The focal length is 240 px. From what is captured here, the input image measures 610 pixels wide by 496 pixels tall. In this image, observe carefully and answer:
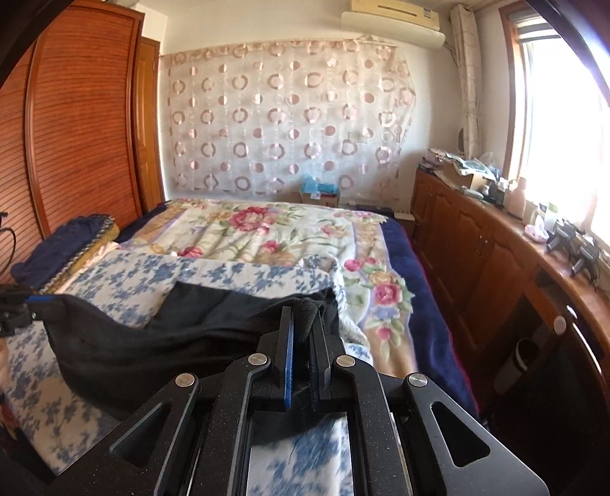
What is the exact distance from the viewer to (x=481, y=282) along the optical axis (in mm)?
960

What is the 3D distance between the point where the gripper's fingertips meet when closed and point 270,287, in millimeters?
253

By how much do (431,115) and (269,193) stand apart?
5.514ft

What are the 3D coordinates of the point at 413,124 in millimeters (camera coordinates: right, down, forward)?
(994, -1117, 1642)

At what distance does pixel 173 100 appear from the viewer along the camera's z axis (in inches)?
65.23

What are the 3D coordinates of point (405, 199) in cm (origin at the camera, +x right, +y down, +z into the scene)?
(98.8, -49.5, 198.4)

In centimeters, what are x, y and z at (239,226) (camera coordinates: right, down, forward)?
(-30.1, -13.6, 116.8)

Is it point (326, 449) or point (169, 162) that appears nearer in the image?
point (326, 449)

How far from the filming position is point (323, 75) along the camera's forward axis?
60.15 inches

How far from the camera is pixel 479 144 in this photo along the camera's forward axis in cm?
128.9

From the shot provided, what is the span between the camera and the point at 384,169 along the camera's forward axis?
1.86 metres

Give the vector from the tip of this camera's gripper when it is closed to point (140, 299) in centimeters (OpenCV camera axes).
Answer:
(-26.9, 4.1, 19.7)

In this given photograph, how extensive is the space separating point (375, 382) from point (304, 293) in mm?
304

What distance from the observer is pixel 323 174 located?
1981 millimetres

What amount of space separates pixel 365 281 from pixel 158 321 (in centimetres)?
70.4

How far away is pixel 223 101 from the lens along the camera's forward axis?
1687mm

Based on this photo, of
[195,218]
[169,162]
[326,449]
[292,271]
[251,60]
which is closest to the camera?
[326,449]

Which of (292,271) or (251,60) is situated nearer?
(292,271)

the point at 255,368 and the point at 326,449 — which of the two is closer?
the point at 255,368

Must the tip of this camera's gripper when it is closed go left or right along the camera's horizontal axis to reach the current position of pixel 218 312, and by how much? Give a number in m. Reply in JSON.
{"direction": "left", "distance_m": 0.106}

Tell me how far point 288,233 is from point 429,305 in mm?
708

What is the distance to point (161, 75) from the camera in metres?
1.51

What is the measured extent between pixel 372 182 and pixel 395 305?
4.892 ft

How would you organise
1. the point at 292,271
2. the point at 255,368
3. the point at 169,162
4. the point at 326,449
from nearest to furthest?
the point at 255,368 → the point at 326,449 → the point at 292,271 → the point at 169,162

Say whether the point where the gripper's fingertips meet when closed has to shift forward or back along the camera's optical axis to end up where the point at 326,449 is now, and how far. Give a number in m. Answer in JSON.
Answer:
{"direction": "forward", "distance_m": 0.033}

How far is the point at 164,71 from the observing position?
149.4cm
